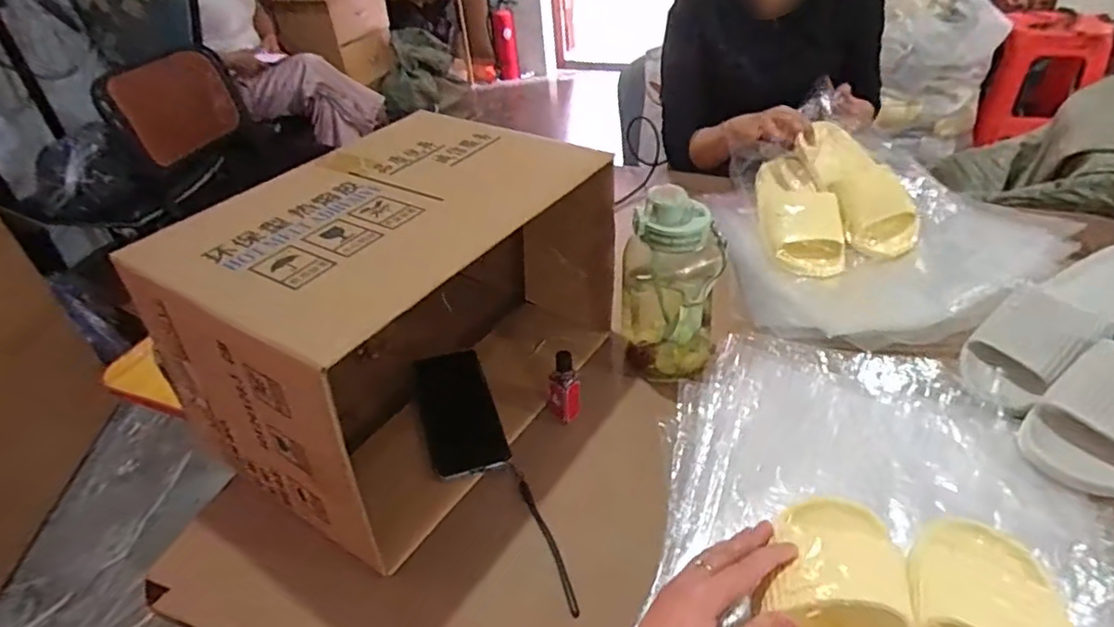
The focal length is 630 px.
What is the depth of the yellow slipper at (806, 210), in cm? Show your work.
Opposite edges: (781, 156), (805, 276)
Real span across the line of sight ≈ 18.3 cm
Span in the image = √((805 − 781)² + (276 − 156)²) = 122 px
Depth = focal length × real span ÷ span in the image = 630 × 18.3 ÷ 122 = 94.5 cm
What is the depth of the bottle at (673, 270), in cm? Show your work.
Opposite edges: (677, 184), (649, 380)
Real span across the line of sight ≈ 21.9 cm
Span in the image = √((677 − 649)² + (380 − 184)²) = 198 px
Depth = focal length × real span ÷ span in the image = 630 × 21.9 ÷ 198 = 69.7 cm
